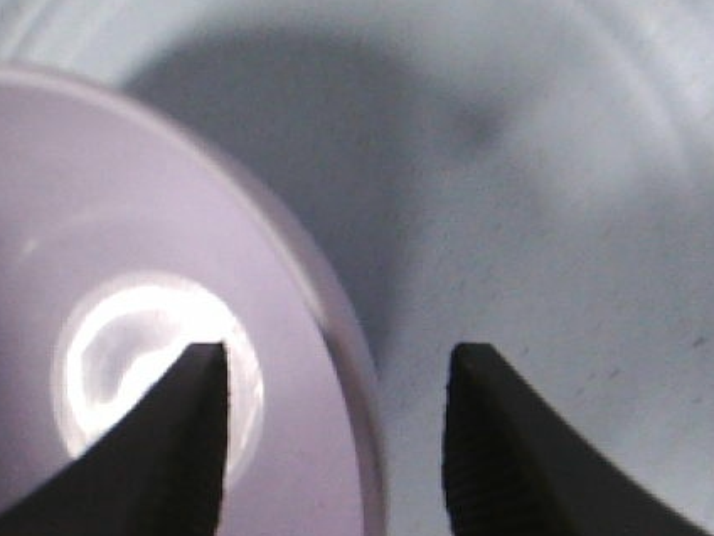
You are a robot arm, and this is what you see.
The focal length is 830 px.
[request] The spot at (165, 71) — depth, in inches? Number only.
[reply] 6.8
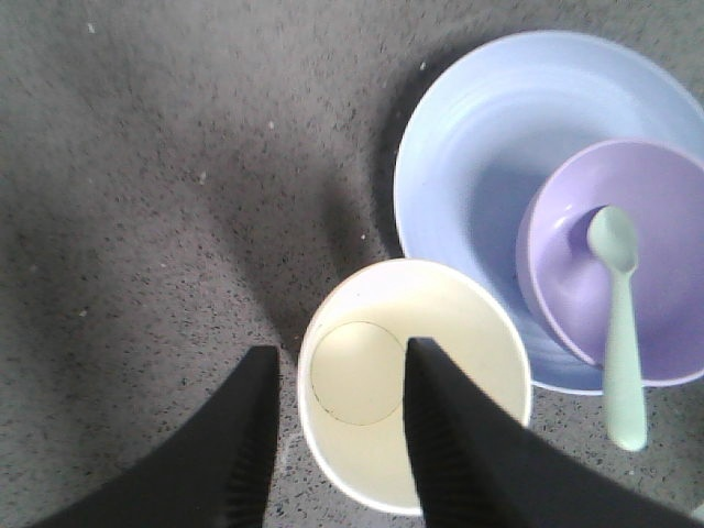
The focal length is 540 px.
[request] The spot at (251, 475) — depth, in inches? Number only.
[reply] 3.5
